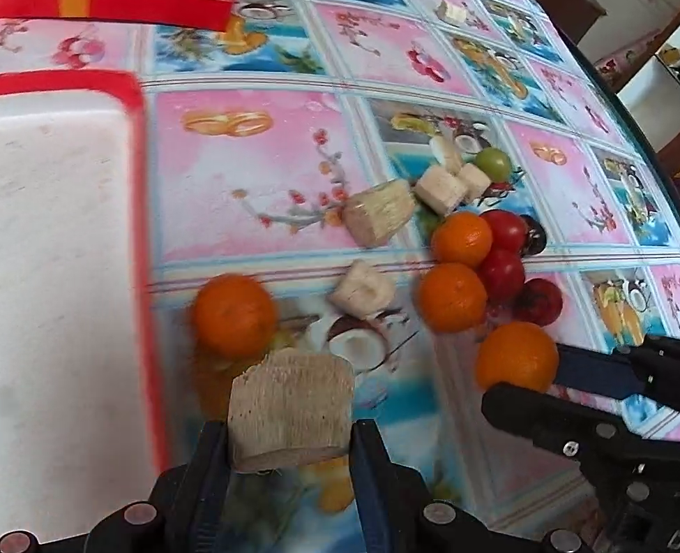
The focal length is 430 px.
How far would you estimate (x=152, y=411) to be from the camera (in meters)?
0.14

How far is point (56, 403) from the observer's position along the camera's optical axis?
140mm

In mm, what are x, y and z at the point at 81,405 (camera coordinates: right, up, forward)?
(-104, -51, 145)

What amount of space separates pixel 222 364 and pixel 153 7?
0.891ft

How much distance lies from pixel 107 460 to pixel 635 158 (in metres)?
0.65

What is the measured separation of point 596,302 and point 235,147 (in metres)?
0.28

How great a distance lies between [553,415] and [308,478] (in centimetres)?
10.4

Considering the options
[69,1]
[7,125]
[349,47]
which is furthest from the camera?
[349,47]

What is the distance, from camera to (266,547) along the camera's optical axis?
14.9cm

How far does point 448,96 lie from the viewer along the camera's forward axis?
339 mm

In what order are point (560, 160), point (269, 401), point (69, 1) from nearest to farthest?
point (269, 401), point (69, 1), point (560, 160)

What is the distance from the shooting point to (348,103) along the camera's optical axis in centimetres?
28.8

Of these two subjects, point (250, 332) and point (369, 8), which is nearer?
point (250, 332)

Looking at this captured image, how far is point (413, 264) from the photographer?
0.24 m

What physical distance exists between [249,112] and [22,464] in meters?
0.23

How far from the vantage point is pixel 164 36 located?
0.27m

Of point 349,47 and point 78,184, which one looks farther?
point 349,47

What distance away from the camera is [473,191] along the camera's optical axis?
0.27m

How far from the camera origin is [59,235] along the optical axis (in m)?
0.17

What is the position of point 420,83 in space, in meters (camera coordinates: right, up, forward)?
(0.072, 0.164, 0.335)

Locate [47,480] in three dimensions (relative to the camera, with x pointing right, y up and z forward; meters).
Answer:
(-0.113, -0.078, 0.124)

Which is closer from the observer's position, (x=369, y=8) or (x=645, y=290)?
(x=645, y=290)

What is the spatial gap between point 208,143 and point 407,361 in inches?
6.46
